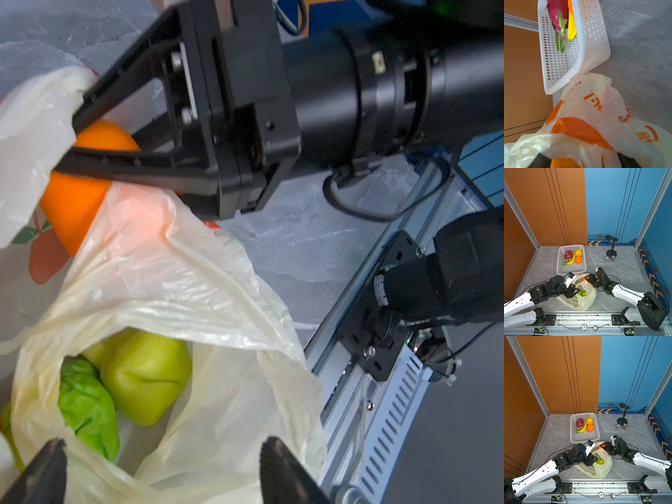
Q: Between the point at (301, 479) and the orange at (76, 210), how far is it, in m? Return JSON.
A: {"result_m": 0.119}
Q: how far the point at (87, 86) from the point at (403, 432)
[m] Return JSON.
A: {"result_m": 0.424}
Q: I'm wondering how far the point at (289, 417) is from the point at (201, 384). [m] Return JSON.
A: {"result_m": 0.054}
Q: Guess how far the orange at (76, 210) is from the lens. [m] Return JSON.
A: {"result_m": 0.134}
